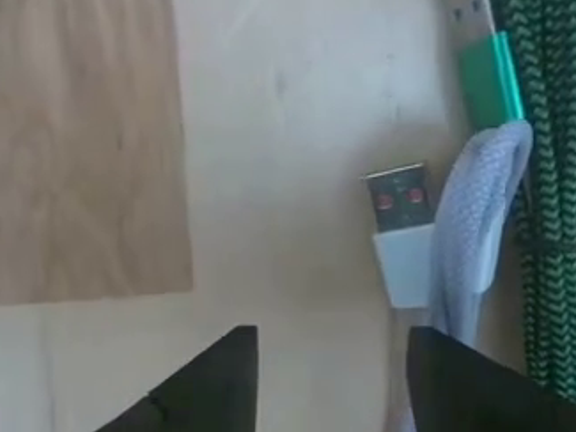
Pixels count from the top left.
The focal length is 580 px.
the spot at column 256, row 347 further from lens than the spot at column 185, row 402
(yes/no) yes
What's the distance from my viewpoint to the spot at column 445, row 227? 4.5 inches
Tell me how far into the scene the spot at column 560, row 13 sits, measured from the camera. 4.5 inches
